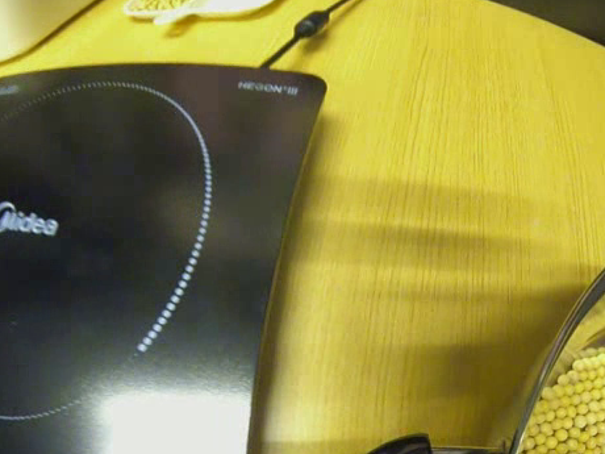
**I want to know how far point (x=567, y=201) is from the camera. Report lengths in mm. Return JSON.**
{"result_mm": 227}

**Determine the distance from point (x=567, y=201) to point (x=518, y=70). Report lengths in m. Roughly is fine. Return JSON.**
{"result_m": 0.14}

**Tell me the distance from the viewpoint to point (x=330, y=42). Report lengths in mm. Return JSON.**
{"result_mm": 281}

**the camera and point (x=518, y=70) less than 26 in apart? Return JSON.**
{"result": true}

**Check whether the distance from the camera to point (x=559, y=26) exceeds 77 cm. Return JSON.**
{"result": false}

